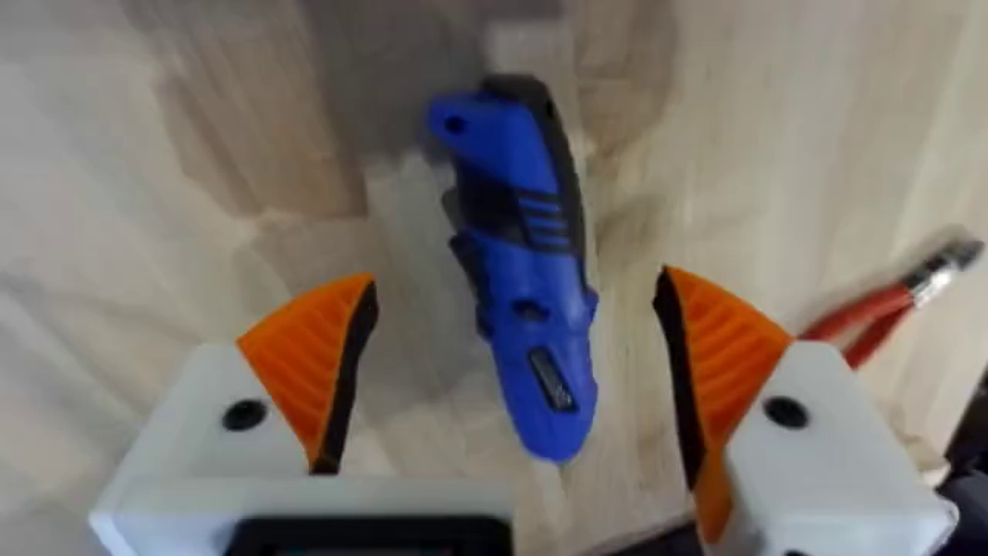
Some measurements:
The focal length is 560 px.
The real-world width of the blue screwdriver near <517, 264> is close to 1.9 inches.
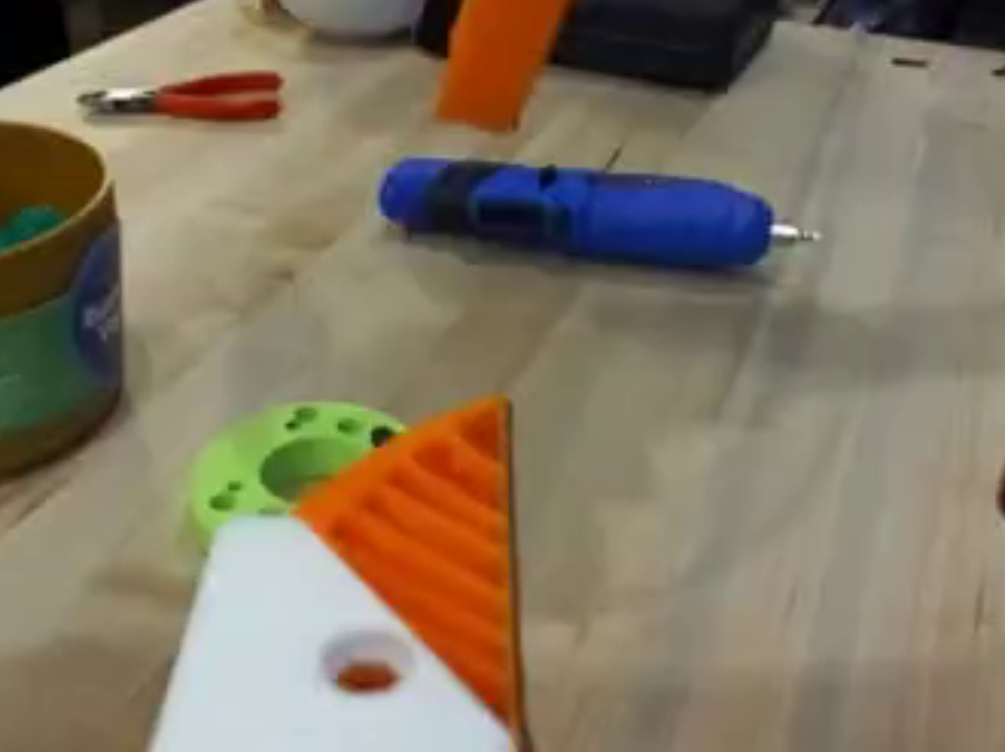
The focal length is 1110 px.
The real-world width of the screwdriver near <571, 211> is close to 1.8 inches.
